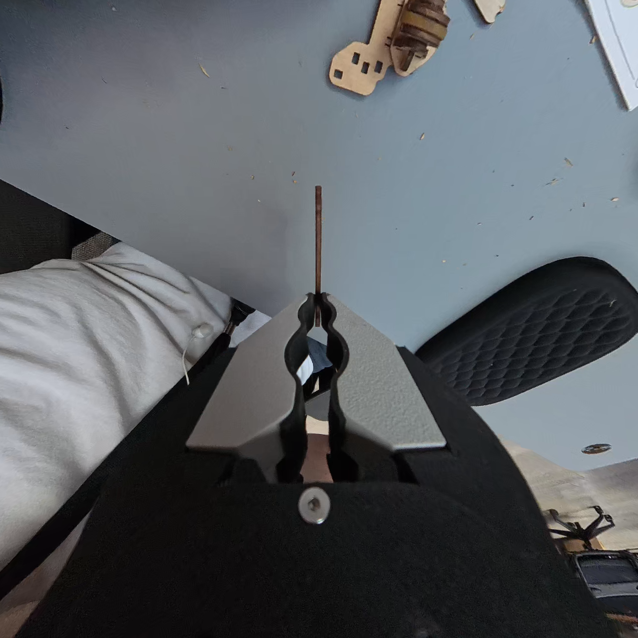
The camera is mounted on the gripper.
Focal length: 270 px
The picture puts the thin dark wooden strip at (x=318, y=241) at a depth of 13.4 cm.
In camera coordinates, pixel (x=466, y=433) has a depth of 6.7 cm.
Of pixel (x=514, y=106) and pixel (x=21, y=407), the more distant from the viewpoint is pixel (x=21, y=407).
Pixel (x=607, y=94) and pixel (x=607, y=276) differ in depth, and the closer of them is pixel (x=607, y=94).
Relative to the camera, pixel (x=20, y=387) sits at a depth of 17.7 cm.
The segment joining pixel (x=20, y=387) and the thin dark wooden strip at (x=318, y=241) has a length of 21.8 cm.
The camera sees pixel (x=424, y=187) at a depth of 17.7 cm.
